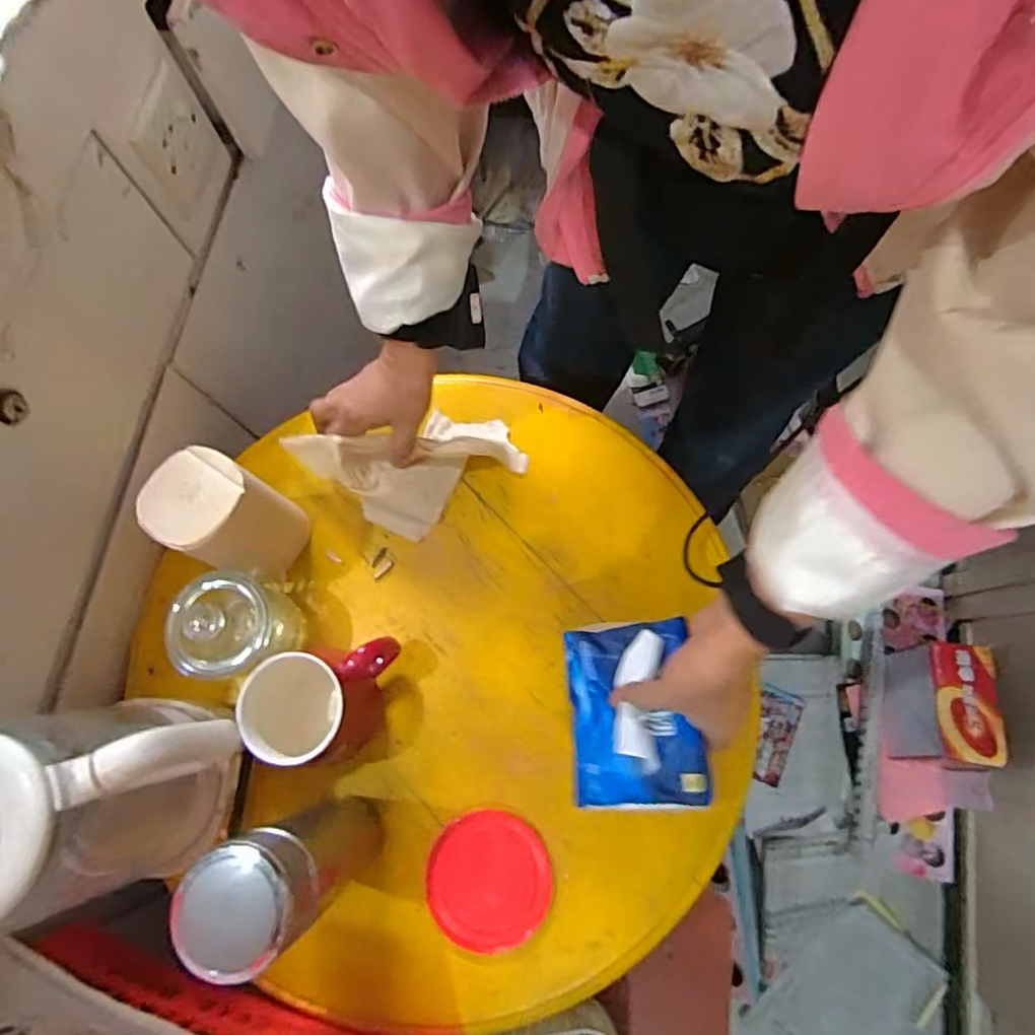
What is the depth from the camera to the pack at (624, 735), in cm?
45.6
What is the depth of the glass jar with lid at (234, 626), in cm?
52.2
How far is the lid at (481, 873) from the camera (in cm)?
50.6
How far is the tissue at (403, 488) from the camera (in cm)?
58.2
